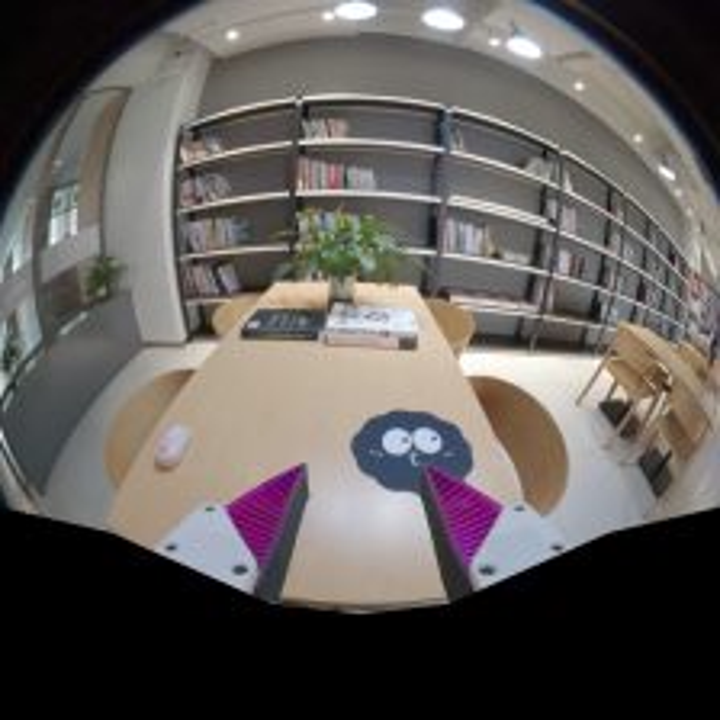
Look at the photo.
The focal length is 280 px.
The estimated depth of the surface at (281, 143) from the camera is 154.5 cm.
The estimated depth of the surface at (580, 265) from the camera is 202.8 cm.
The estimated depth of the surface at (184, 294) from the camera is 216.4 cm.
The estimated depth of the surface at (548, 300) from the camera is 224.8 cm.
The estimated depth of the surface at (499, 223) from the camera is 207.0 cm.
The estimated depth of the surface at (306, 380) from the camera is 64.6 cm.
